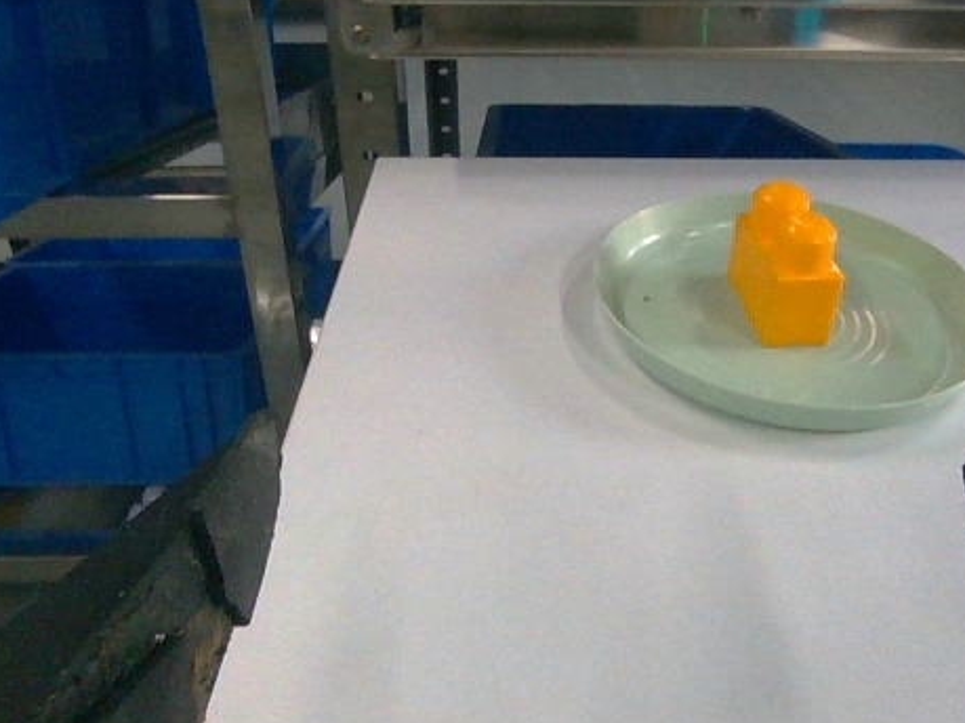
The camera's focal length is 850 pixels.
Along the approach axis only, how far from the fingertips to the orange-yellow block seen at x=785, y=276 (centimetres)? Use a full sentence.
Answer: Only counting the approach direction, the orange-yellow block seen at x=785, y=276 is forward of the fingertip plane by 23.9 cm.
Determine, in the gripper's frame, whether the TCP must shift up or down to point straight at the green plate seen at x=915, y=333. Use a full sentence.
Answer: To aim directly at the green plate seen at x=915, y=333, the end effector must shift, in its own frame, down.
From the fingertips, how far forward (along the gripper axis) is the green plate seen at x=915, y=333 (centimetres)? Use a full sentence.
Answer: Counting only the direction the gripper points, the green plate seen at x=915, y=333 is ahead of the jaw tips by 24.7 cm.
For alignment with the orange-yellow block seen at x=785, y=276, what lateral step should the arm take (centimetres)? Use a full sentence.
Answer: To line the gripper up with the orange-yellow block seen at x=785, y=276, it needs to move 9.4 cm to the right.
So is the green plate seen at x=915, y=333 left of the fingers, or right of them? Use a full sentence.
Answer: To line up with the green plate seen at x=915, y=333, the gripper must shift right.
